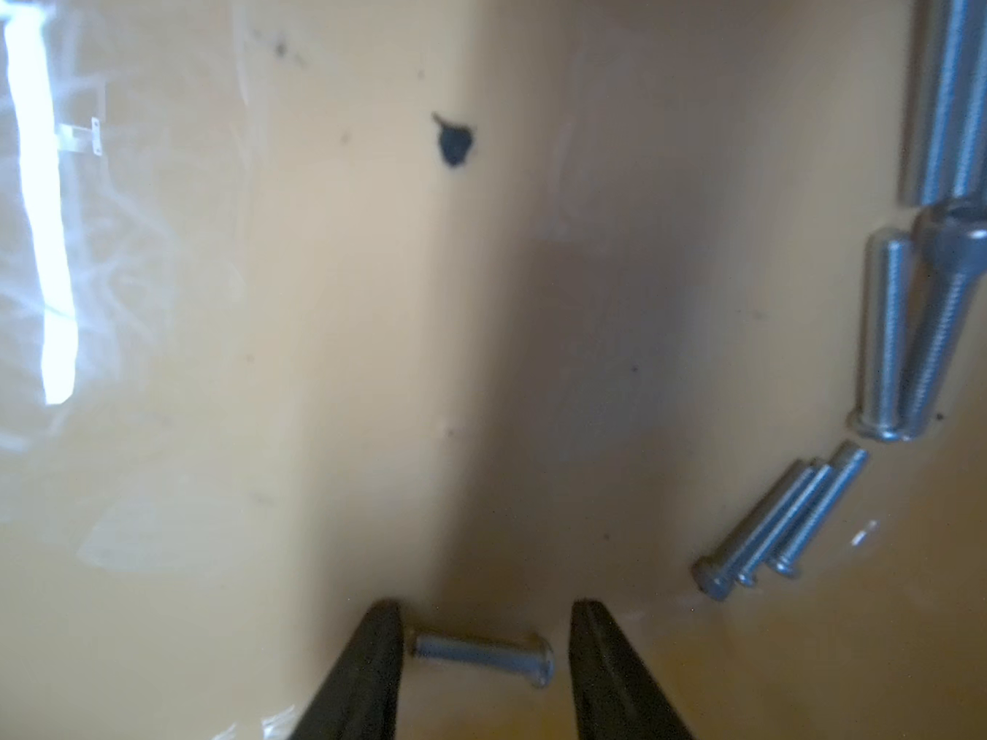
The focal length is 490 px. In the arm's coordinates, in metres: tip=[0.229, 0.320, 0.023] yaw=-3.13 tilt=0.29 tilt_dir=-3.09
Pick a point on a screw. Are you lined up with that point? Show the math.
Screw: pixel (847, 462)
Spot straight below the gripper: (467, 596)
Gap right in the picture ≈ 0.084 m
Gap up in the picture ≈ 0.019 m
Picture right, in the arm's axes = (cos(yaw), sin(yaw)) = (cos(-3.13), sin(-3.13)) = (-1.000, -0.012)
Picture up, in the arm's axes = (-sin(yaw), cos(yaw)) = (0.012, -1.000)
Move = gap right × picture right + gap up × picture up = 0.084 × (-1.000, -0.012) + 0.019 × (0.012, -1.000) = (-0.084, -0.020) m
Target = tip + move = (0.229, 0.320) + (-0.084, -0.020) = (0.145, 0.300) m
Length of the move = √((-0.084)² + (-0.020)²) = 0.086 m
Lined up (within 0.02 m)? 0.086 ≥ 0.02, so no
